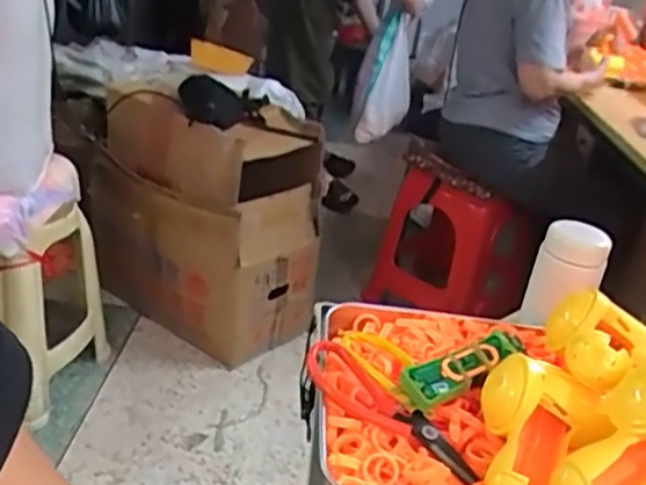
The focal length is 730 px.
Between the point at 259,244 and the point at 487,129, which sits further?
the point at 487,129

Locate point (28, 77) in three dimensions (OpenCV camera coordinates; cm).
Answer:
(-54.2, -30.4, 133.9)

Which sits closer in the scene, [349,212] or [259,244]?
[259,244]

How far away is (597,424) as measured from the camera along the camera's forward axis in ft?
1.577

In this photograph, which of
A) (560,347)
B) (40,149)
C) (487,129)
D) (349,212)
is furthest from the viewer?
(349,212)

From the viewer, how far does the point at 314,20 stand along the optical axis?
274.7cm

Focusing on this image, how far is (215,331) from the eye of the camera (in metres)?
1.748

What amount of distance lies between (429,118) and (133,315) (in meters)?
1.319

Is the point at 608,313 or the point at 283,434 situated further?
the point at 283,434

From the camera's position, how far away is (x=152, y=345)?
6.091 feet

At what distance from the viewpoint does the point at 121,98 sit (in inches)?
70.71

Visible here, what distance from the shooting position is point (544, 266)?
0.676 metres

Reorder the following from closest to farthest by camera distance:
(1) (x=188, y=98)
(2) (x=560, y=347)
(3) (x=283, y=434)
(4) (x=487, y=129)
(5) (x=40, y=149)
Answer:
(2) (x=560, y=347) → (5) (x=40, y=149) → (3) (x=283, y=434) → (1) (x=188, y=98) → (4) (x=487, y=129)

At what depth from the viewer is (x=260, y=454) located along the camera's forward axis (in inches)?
60.05

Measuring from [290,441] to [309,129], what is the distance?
0.754 m

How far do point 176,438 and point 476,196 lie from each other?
0.957m

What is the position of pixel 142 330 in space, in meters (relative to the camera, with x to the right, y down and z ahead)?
(-0.469, 0.227, 1.884)

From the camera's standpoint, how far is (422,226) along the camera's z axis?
101.91 inches

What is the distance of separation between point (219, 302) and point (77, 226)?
36.5 cm

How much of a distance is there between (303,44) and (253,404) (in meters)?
1.490

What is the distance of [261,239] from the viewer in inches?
67.58

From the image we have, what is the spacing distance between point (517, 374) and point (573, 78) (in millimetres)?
1629

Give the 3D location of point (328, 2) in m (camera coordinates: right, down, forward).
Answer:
(0.022, -0.888, 2.690)
